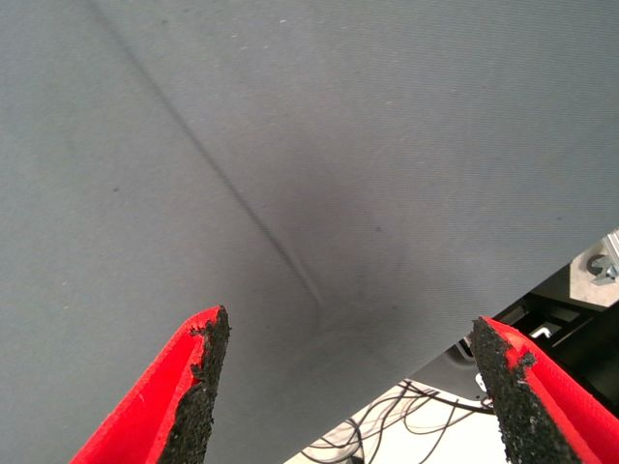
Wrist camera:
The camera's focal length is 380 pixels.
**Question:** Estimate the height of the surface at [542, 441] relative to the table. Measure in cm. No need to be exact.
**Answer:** ~14 cm

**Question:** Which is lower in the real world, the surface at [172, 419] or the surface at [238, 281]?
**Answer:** the surface at [238, 281]

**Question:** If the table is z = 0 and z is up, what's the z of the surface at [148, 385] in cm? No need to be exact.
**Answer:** ~12 cm

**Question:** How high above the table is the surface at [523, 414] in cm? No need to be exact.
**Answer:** ~13 cm

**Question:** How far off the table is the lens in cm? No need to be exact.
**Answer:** ~19 cm

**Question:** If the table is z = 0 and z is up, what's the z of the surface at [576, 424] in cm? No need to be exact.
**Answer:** ~14 cm

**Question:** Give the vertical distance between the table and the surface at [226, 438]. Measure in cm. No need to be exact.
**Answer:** ~0 cm

